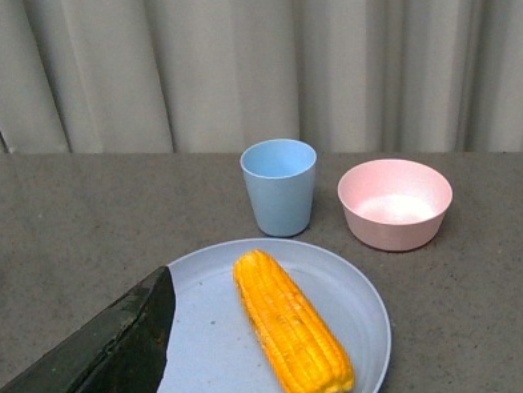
- Compute the displacement from the fingertips to the corn in the end-effector frame. Measure in centimeters. Just the number. Count left and down and forward as positive.
= 2.6, 23.4, 17.0
